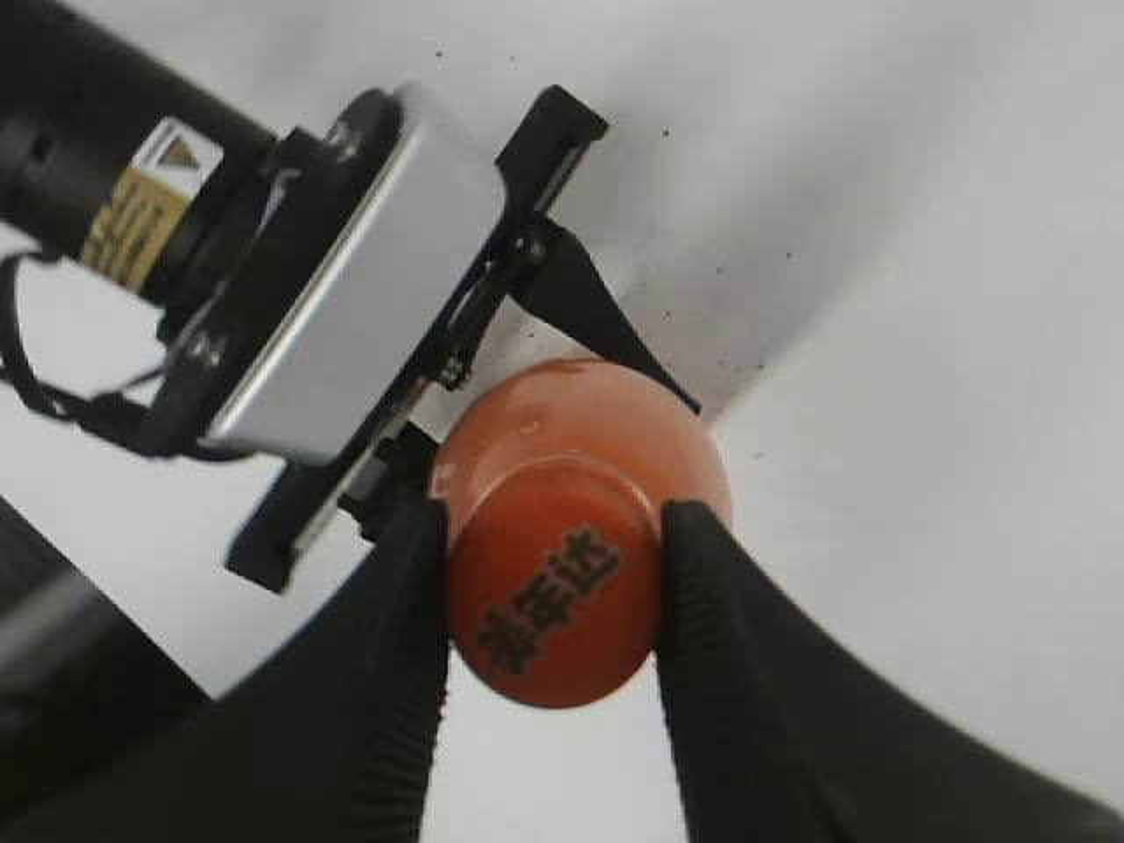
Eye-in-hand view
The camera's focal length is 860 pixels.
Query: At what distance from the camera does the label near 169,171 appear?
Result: Looks like 19.4 cm.
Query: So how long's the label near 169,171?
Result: around 4.0 cm
